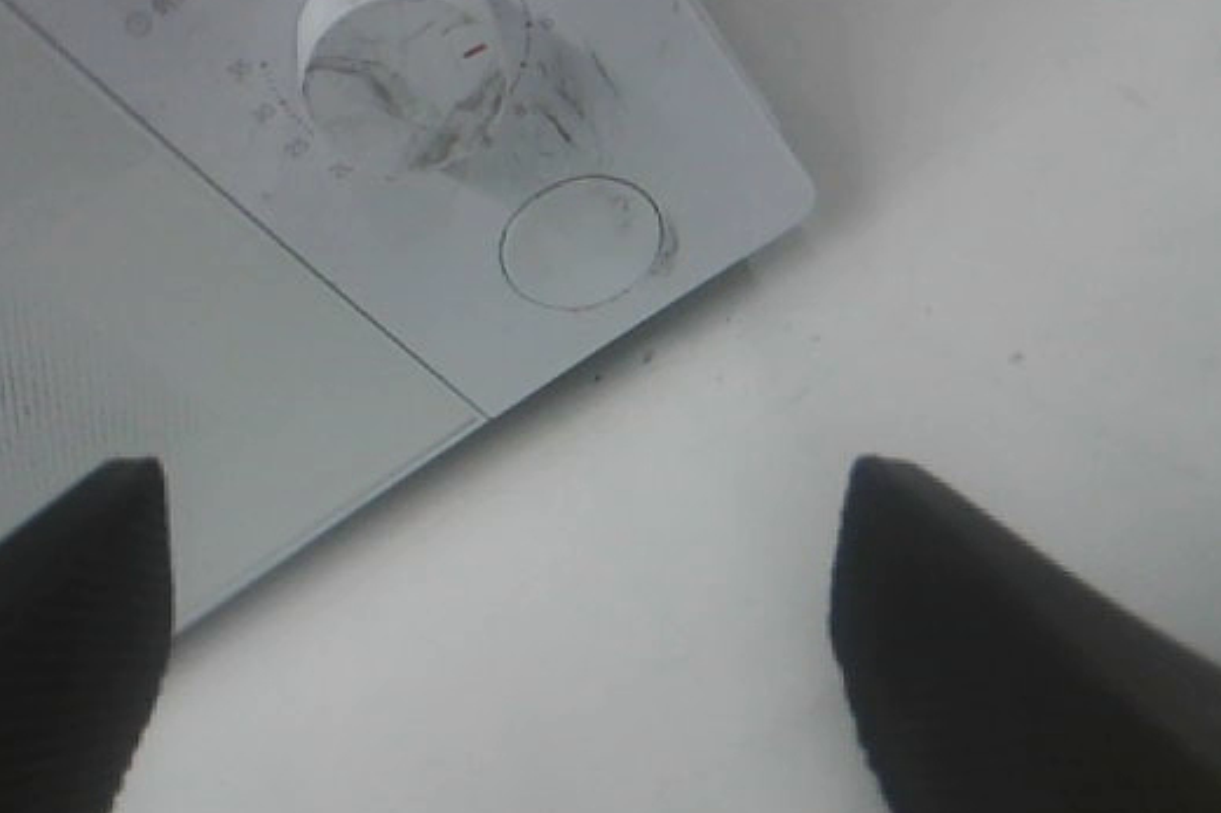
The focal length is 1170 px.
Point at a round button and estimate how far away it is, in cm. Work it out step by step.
Location: (577, 240)
Edges: (513, 290), (650, 199)
Apparent span = sqrt((650 - 513)^2 + (290 - 199)^2) = 164 px
Physical span: about 3.6 cm
Distance = focal length * physical span / apparent span = 1170 * 3.6 / 164 = 25.7 cm
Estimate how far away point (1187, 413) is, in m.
0.200
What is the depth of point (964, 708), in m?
0.094
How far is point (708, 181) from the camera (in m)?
0.247
